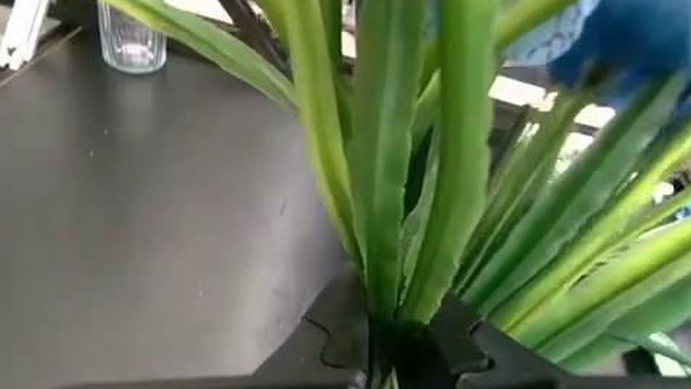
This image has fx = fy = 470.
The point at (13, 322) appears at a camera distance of 10.6 inches.
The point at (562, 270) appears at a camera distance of 4.2 inches.
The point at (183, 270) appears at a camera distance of 12.7 inches.
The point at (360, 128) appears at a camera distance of 3.1 inches.
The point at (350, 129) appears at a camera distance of 3.2 inches.
